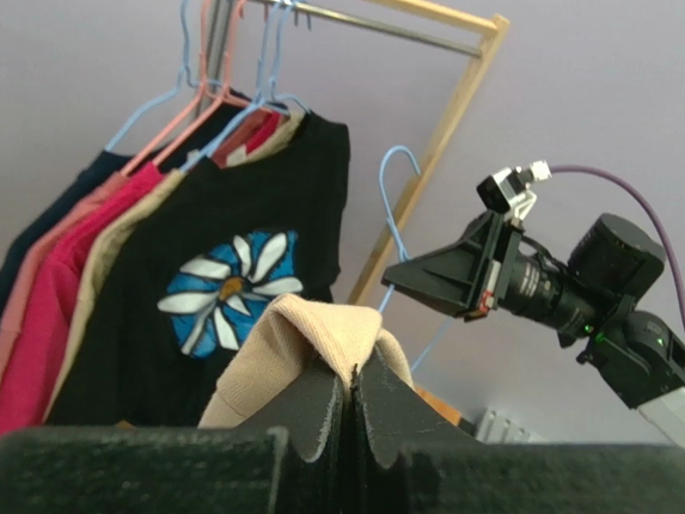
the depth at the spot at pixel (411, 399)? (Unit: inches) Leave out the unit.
3.5

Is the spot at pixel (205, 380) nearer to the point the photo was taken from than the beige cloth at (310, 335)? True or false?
False

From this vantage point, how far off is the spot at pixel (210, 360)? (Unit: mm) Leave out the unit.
661

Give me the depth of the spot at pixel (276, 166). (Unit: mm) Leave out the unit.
615

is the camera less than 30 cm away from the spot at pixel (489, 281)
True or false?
False

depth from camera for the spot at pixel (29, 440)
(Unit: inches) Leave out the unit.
1.3

